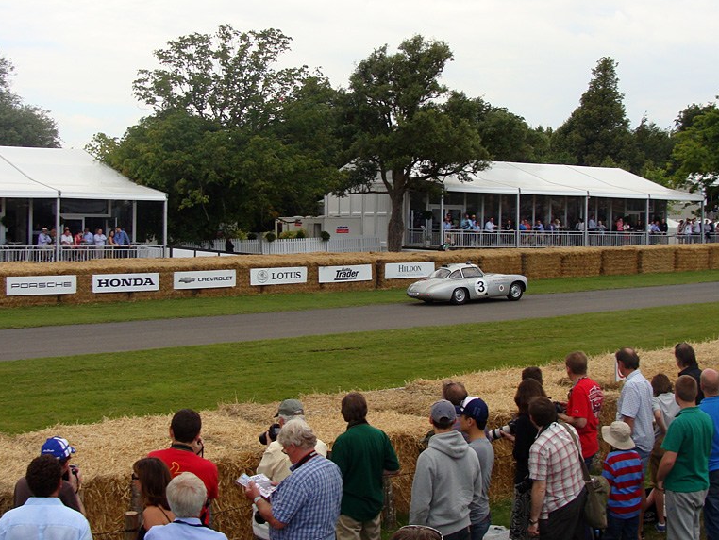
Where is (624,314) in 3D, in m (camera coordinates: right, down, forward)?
(7.83, 1.32, 23.30)

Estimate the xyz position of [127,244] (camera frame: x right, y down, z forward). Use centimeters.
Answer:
(-1023, -116, 3466)

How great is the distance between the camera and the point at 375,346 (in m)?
17.7

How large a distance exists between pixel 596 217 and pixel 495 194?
319 inches

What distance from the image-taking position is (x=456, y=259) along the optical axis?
32.3m

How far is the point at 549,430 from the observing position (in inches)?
233

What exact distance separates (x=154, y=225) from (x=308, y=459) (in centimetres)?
3802

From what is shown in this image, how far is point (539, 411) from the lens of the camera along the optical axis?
231 inches

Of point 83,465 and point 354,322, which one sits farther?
point 354,322

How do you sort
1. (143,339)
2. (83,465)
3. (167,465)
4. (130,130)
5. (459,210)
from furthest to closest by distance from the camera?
(459,210)
(130,130)
(143,339)
(83,465)
(167,465)

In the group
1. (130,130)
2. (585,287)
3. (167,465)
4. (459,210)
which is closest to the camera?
(167,465)

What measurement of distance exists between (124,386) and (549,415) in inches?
370

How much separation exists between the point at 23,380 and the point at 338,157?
101ft

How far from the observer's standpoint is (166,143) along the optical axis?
3880cm

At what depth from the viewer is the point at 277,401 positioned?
11.7m

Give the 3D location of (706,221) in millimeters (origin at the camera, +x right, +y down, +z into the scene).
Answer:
(24716, -3481, 55905)

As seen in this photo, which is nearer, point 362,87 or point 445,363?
point 445,363

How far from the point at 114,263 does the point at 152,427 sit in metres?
18.8

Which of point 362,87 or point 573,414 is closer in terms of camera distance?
point 573,414

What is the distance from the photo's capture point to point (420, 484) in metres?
5.49

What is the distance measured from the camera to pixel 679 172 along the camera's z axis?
50470 mm

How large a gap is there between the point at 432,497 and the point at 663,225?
51741 millimetres

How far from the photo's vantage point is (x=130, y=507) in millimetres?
6494
